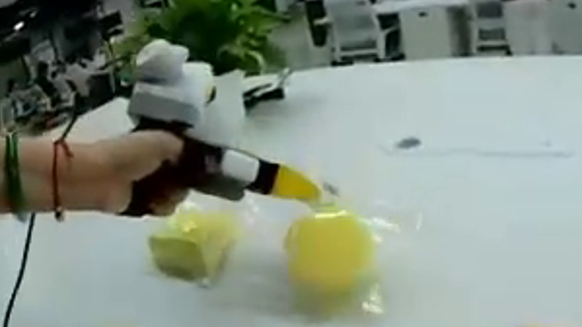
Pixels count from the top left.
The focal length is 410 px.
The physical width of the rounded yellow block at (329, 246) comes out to 7.4 cm.
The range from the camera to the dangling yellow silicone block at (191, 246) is 40.8 cm.
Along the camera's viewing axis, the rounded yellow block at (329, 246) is 34.2 cm out.
